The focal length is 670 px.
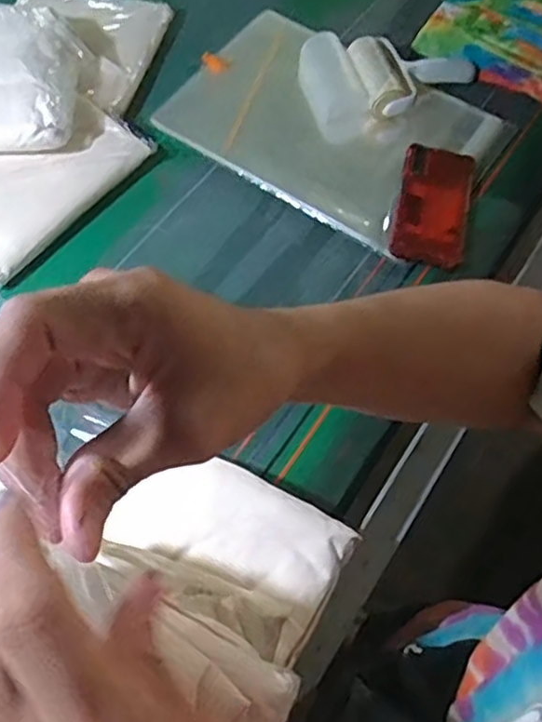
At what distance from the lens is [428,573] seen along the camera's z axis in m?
1.334

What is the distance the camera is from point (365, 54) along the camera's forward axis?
83.3 cm

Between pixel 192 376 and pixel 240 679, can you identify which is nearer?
pixel 192 376

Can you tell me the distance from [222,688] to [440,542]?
1012mm

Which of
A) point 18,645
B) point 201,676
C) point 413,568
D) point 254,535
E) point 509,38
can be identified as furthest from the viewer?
point 413,568

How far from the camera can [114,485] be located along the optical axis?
0.219 metres

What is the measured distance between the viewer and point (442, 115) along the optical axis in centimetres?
81.4

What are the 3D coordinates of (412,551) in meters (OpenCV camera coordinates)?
(0.273, 0.368, 1.312)

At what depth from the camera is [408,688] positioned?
0.453 metres

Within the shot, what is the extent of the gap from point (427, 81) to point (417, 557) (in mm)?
879

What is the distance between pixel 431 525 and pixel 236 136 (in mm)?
800

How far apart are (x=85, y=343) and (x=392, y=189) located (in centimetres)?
62.6

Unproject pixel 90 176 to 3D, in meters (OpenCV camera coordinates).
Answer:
(-0.201, -0.207, 0.734)

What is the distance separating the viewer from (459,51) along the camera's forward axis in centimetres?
86.8

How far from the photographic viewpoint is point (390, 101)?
800 mm

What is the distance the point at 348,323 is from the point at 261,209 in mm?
486

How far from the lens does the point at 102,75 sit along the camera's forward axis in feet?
2.603

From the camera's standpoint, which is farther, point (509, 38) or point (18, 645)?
point (509, 38)

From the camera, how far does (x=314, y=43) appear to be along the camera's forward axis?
82.4 centimetres

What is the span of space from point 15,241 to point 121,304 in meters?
0.554

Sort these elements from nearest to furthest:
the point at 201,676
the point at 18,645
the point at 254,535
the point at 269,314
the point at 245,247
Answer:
the point at 18,645 < the point at 269,314 < the point at 201,676 < the point at 254,535 < the point at 245,247

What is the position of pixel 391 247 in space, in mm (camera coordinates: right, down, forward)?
(131, -124, 730)
